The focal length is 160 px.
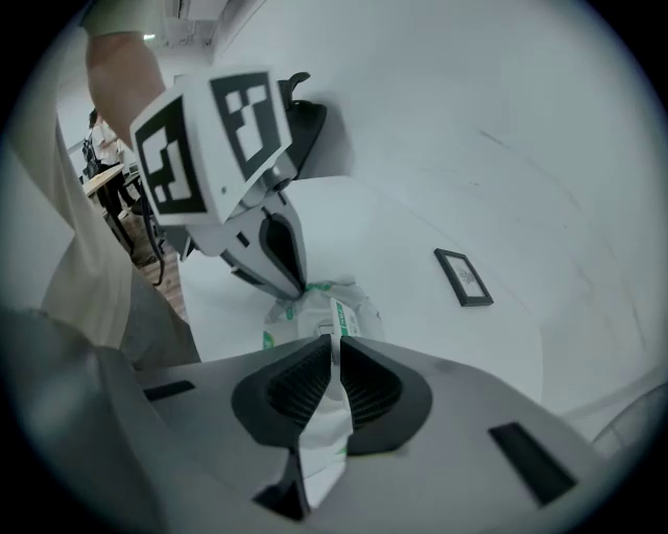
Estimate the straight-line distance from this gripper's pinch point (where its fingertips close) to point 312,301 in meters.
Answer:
0.066

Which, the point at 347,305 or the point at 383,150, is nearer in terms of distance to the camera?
the point at 347,305

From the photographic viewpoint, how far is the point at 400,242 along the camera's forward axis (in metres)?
0.356

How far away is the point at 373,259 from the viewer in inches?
11.79

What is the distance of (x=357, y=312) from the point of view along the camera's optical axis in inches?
6.81

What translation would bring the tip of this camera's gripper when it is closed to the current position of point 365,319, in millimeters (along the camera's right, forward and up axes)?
(41, 64, -12)

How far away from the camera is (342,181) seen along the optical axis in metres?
0.557

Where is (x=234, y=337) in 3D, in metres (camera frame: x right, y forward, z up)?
(-0.124, 0.162, -0.091)

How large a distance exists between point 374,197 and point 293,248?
437 millimetres

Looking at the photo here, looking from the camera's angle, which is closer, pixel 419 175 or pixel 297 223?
pixel 297 223

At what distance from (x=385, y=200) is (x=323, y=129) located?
479 mm

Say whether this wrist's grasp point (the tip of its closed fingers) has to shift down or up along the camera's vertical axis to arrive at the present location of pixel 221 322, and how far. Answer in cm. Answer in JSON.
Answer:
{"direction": "down", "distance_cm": 2.4}

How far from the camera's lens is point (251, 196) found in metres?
0.110

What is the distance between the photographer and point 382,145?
1.516ft

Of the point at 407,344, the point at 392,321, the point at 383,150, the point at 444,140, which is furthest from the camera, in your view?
the point at 383,150

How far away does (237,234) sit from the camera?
108mm

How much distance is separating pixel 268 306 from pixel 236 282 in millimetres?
67

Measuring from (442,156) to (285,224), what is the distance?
0.483m

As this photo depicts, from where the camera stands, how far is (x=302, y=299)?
171 millimetres

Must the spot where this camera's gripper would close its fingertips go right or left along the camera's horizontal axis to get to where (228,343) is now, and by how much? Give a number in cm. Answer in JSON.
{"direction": "left", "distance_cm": 12.3}

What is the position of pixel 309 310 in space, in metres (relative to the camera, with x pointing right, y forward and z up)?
(-0.028, 0.161, -0.051)

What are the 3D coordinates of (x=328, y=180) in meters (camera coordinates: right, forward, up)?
(-0.029, 0.540, 0.300)

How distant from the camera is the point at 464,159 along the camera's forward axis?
30.7cm

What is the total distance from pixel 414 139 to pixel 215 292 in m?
0.619

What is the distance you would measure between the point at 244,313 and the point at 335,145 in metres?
0.728

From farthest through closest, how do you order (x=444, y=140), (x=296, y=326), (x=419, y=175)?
(x=419, y=175)
(x=444, y=140)
(x=296, y=326)

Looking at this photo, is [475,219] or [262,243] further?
[475,219]
